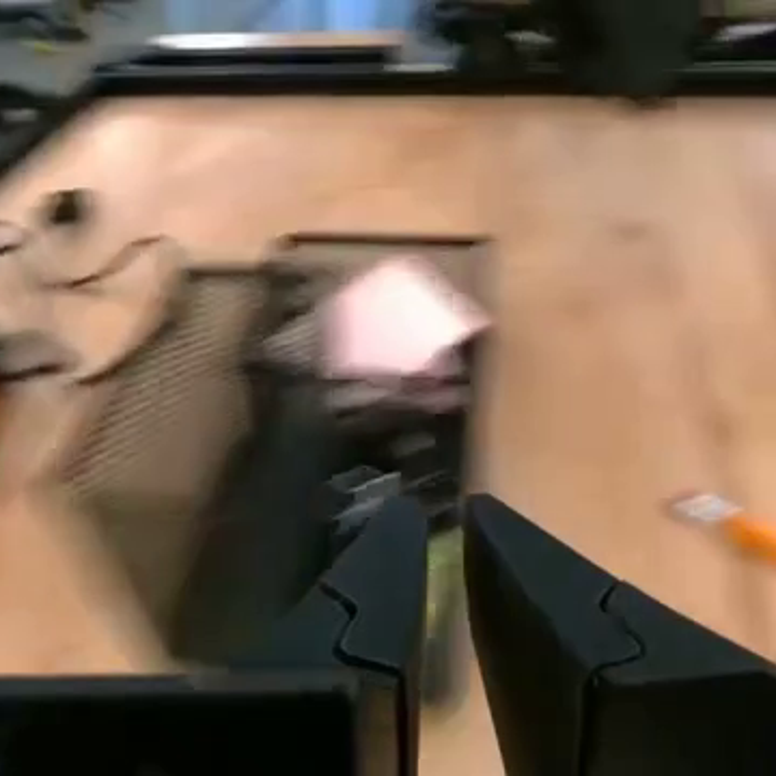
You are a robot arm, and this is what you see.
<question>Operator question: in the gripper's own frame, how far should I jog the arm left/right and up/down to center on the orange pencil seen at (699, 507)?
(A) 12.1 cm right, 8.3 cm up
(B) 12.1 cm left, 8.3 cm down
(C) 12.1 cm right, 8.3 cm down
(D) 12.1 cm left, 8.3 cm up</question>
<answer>(C) 12.1 cm right, 8.3 cm down</answer>
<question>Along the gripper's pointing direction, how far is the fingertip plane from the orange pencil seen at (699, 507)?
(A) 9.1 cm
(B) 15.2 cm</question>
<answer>(B) 15.2 cm</answer>
